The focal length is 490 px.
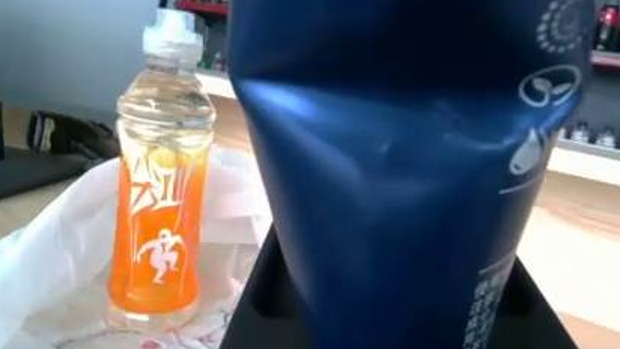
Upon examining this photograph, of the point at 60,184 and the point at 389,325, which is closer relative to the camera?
the point at 389,325

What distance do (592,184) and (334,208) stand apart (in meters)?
0.487

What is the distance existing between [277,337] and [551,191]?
0.477 metres

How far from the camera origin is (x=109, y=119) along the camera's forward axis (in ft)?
2.046

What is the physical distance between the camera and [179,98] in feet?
1.143

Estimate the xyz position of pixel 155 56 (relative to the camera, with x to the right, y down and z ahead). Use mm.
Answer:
(-105, -81, 352)

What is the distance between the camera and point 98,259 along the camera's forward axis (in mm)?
389

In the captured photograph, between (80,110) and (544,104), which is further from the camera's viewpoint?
(80,110)

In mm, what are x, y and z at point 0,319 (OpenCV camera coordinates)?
(-178, 84, 296)

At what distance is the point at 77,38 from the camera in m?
0.646

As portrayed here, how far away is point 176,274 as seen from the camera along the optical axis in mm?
374

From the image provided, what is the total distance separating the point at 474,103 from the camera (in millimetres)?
50

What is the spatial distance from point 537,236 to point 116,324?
0.405m

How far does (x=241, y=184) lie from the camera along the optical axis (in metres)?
0.439

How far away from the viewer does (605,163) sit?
14.35 inches

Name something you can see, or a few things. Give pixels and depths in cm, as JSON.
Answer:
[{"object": "tube", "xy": [416, 143], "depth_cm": 5.0}]

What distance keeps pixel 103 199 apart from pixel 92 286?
6.8cm

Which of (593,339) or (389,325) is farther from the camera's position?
(593,339)
